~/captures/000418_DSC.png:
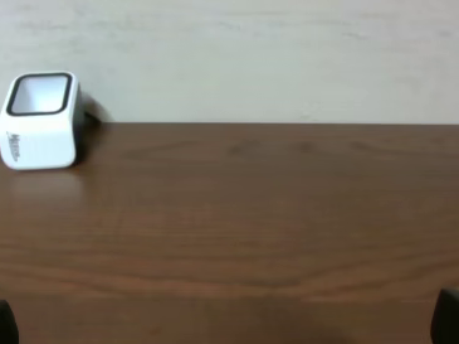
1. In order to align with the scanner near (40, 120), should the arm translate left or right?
left
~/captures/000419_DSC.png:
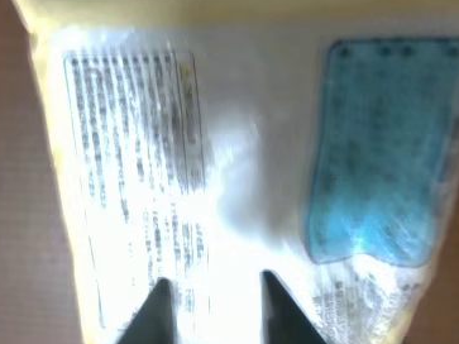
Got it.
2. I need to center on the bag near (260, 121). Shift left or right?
right
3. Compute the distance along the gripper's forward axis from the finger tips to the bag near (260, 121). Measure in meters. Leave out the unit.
0.061
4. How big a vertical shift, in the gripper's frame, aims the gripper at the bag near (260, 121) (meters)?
up 0.024
